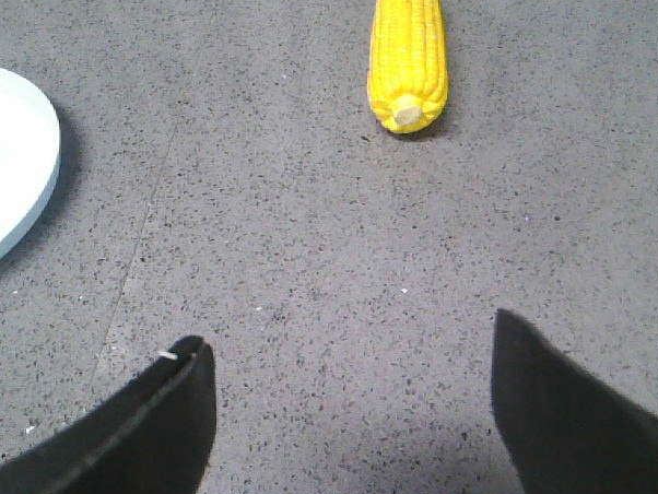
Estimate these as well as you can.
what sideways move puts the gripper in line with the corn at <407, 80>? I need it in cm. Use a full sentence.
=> The lateral move that lines the hand up with the corn at <407, 80> is 3.1 cm to the right.
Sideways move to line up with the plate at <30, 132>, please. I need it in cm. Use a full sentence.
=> In the left-right direction, the plate at <30, 132> is displaced from the claw by 20.1 cm to the left.
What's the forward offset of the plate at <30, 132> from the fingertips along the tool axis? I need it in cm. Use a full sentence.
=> The remaining forward travel before the fingers are even with the plate at <30, 132> is 23.6 cm.
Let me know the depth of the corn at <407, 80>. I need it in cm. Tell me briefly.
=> The corn at <407, 80> sits 31.5 cm from the camera.
